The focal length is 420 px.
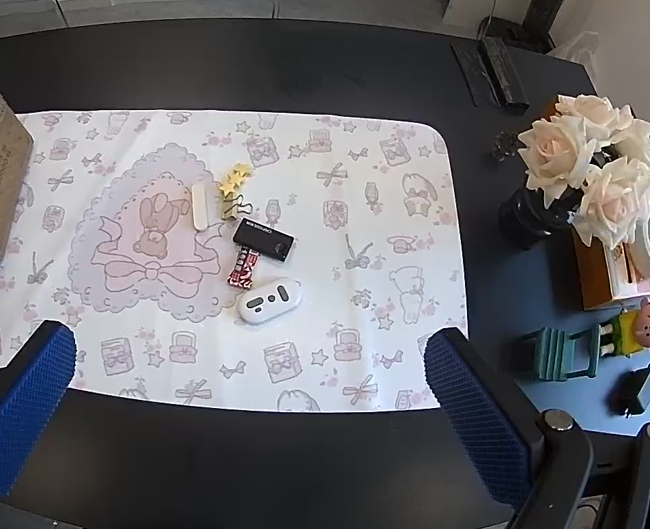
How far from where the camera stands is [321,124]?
0.572 m

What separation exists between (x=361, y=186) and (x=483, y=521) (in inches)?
19.02

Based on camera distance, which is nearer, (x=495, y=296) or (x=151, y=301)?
(x=151, y=301)

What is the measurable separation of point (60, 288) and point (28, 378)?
1.480 feet

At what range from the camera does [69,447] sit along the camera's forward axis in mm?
402

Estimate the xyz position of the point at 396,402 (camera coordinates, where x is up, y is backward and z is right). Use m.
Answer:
(-0.164, -0.480, 0.089)

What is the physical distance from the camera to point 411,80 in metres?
0.623

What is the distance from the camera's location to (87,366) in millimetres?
433

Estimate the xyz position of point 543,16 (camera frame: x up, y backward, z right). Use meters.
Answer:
(0.973, -1.379, 0.979)

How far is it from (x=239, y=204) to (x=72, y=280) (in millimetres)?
236

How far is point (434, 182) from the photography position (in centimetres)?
57.2

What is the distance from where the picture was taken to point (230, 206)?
0.514 meters

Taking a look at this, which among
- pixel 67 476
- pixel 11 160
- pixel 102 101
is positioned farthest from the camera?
pixel 102 101

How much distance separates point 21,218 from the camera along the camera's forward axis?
0.466 metres

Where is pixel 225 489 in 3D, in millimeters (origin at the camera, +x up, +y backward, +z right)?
(-260, -423, -100)

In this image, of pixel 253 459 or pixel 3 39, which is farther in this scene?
pixel 3 39

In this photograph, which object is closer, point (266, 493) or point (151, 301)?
point (266, 493)

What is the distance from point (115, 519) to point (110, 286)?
295 millimetres

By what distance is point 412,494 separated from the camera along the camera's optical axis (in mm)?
450

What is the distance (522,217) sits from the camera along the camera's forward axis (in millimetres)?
524

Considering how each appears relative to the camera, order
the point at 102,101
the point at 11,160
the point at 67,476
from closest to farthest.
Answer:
the point at 67,476
the point at 11,160
the point at 102,101

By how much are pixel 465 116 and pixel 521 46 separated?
1330 millimetres

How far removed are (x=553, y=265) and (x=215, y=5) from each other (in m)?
1.713
